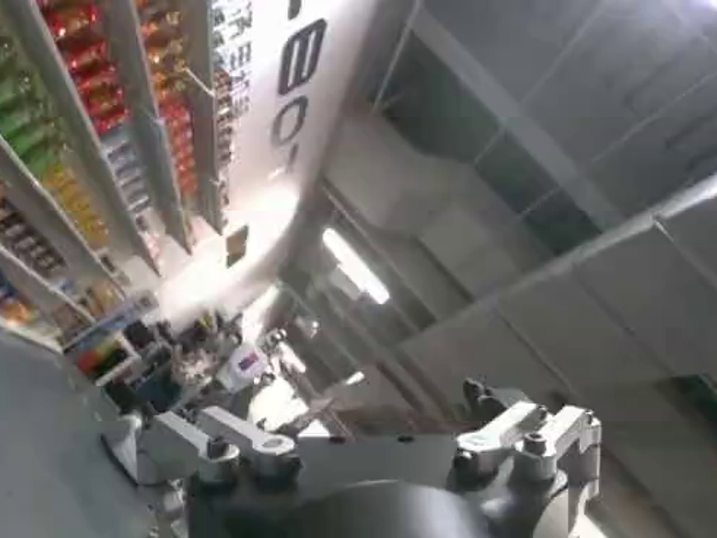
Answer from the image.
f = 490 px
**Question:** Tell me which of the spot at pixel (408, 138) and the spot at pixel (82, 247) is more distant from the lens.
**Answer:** Checking the spot at pixel (408, 138) against the spot at pixel (82, 247), the farther from the camera turns out to be the spot at pixel (408, 138).

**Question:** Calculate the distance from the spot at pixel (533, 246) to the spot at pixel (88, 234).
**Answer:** Between the spot at pixel (533, 246) and the spot at pixel (88, 234), the distance is 11.6 feet.

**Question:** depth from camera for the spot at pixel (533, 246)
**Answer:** The spot at pixel (533, 246) is at a depth of 14.3 feet.

